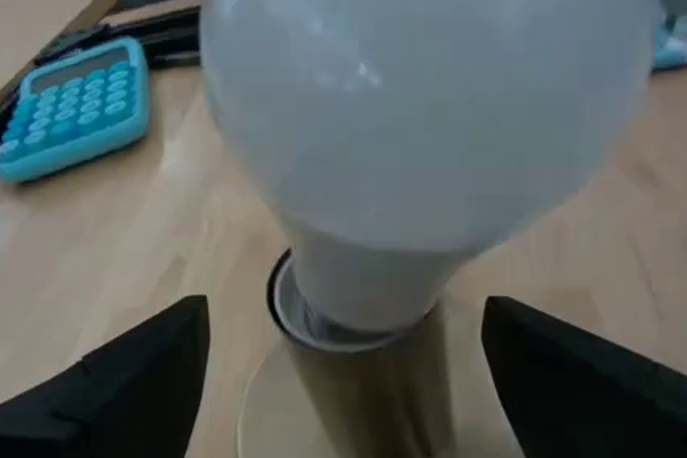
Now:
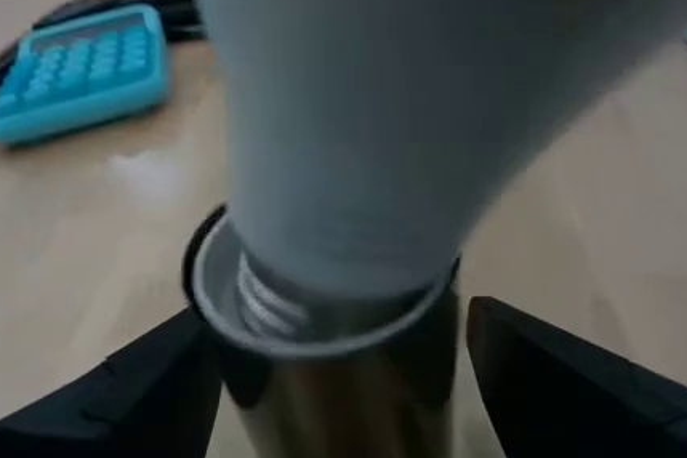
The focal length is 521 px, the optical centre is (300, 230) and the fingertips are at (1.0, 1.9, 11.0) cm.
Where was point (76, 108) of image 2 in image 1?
[69, 149]
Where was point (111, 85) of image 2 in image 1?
[98, 128]
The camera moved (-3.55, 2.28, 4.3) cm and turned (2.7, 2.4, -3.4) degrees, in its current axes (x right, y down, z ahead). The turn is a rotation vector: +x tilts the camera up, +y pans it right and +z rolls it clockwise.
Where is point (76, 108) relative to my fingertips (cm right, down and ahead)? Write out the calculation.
In image 1: (69, 149)
Lens distortion: small
Corrected for the turn = (69, 149) rotated by (-2.7, -2.4, 3.4) degrees = (49, 158)
Shift in y = 158 - 108 = 50 px
Pixels from centre = 158 - 230 = -72 px
Depth = (focal length × move down - pixels from centre × move ahead) / shift = (521 × 2.28 - (-72) × 4.3) / 50 = (1187.88 - (-309.6)) / 50 = 1497.48 / 50 = 29.9 cm
Right of the camera = (x - centre x) × depth / focal length = (76 - 300) × 29.9 / 521 = -12.9 cm
Down from the camera = (y - centre y) × depth / focal length = (108 - 230) × 29.9 / 521 = -7.0 cm
Offset = (right, down, depth) - fingertips = (-12.9, -7.0, 29.9) - (1.0, 1.9, 11.0) = (-13.9, -8.9, 18.9) cm
Is that point where the fingertips would close? no
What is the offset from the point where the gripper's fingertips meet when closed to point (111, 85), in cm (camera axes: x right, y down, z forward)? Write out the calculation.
In image 1: (98, 128)
Lens distortion: small
Corrected for the turn = (98, 128) rotated by (-2.7, -2.4, 3.4) degrees = (80, 139)
Shift in y = 139 - 85 = 54 px
Pixels from centre = 139 - 230 = -91 px
Depth = (focal length × move down - pixels from centre × move ahead) / shift = (521 × 2.28 - (-91) × 4.3) / 54 = (1187.88 - (-391.3)) / 54 = 1579.18 / 54 = 29.2 cm
Right of the camera = (x - centre x) × depth / focal length = (111 - 300) × 29.2 / 521 = -10.6 cm
Down from the camera = (y - centre y) × depth / focal length = (85 - 230) × 29.2 / 521 = -8.1 cm
Offset = (right, down, depth) - fingertips = (-10.6, -8.1, 29.2) - (1.0, 1.9, 11.0) = (-11.6, -10.0, 18.2) cm
Is that point where the fingertips would close? no
